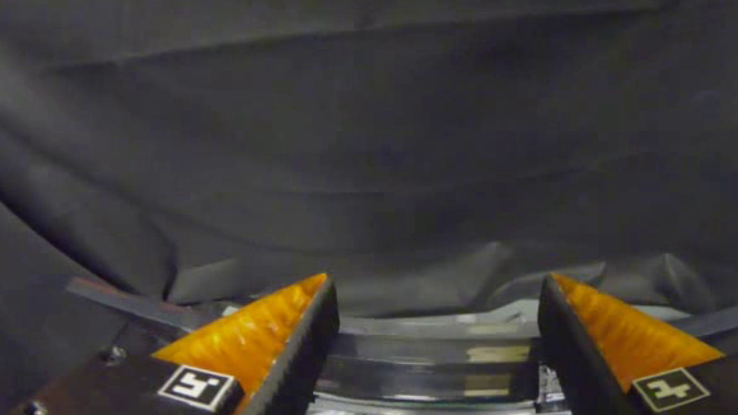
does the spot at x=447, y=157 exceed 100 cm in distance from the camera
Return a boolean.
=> False
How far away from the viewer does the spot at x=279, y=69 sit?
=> 42.6 cm
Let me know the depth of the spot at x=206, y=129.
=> 52.6 cm
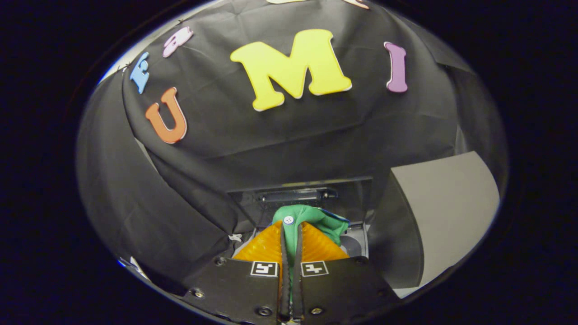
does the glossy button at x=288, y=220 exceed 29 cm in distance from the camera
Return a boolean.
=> False
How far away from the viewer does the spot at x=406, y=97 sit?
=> 43.7 cm
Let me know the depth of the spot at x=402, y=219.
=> 21.5 cm
